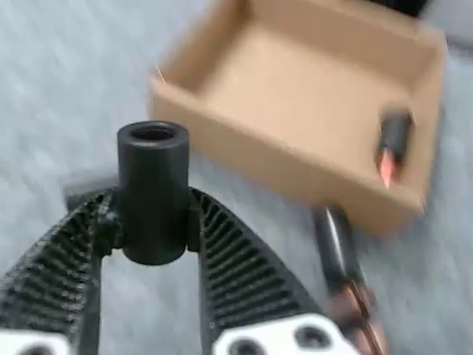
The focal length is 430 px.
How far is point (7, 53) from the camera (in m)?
0.327
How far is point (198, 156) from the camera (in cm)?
27.6
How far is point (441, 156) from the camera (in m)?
0.277
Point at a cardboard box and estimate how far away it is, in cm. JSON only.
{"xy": [279, 87], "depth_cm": 31.7}
